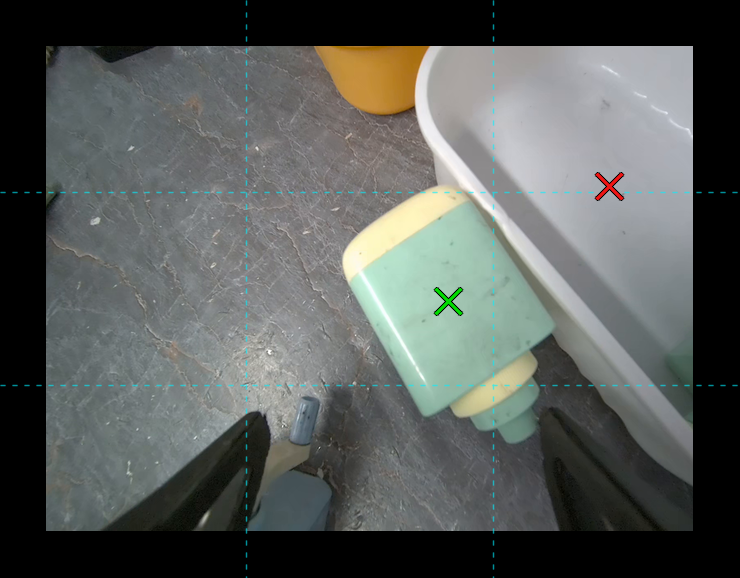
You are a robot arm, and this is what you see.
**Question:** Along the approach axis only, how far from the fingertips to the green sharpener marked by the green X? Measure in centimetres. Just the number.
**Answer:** 1.6

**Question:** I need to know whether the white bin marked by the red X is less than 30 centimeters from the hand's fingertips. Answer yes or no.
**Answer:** yes

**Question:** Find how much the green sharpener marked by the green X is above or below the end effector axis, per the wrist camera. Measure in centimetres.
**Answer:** up by 4.0

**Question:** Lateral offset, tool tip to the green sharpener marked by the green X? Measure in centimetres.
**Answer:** right by 1.5

